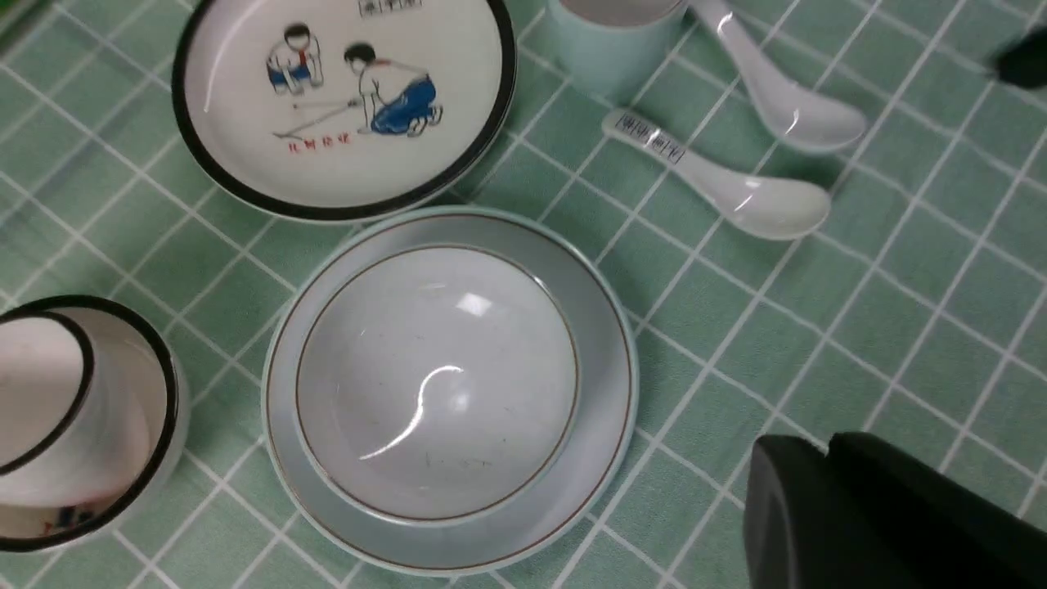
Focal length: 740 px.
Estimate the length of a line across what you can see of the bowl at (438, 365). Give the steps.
True size ≈ 12.6 cm
Edge pixels: (297, 407), (577, 365)
Size in pixels = √((577 − 297)² + (407 − 365)²) = 283 px
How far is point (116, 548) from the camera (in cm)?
35.2
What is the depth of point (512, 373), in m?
0.359
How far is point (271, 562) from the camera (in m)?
0.348
